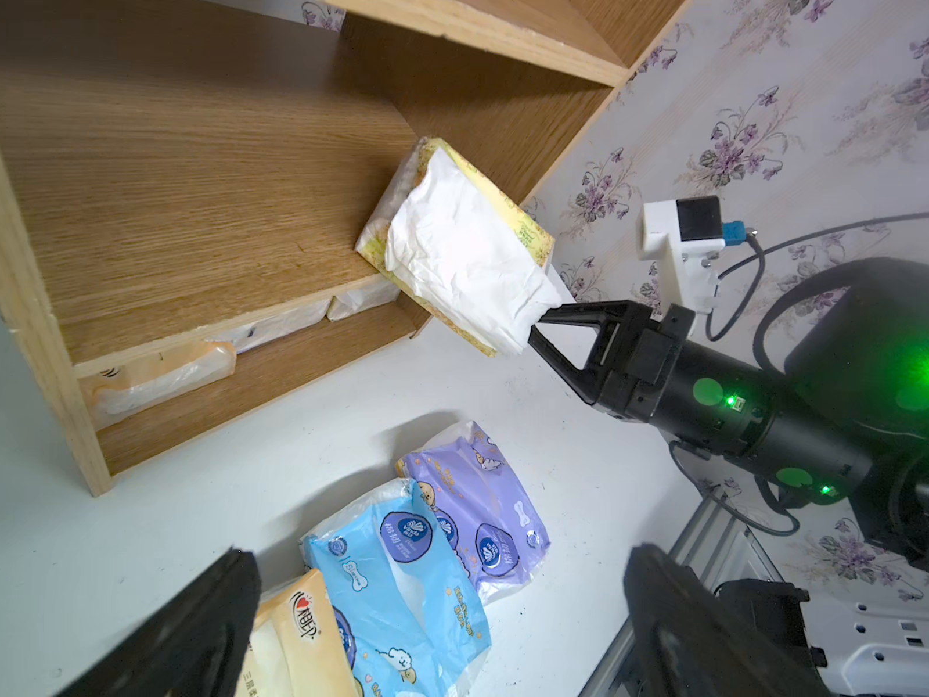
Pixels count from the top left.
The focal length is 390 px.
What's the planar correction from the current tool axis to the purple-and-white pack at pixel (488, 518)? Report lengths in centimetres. 3.9 centimetres to the right; 20.7 centimetres down
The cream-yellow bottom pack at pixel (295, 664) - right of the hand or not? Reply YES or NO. NO
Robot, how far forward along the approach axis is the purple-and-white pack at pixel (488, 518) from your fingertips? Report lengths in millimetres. 189 millimetres
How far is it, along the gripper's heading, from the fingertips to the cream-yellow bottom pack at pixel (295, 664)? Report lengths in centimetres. 6.8 centimetres
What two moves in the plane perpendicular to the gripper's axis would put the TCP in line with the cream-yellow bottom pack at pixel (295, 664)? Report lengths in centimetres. 9.2 centimetres to the left; 18.3 centimetres down
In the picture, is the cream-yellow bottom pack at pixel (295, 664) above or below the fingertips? below
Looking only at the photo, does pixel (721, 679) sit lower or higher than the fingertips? lower
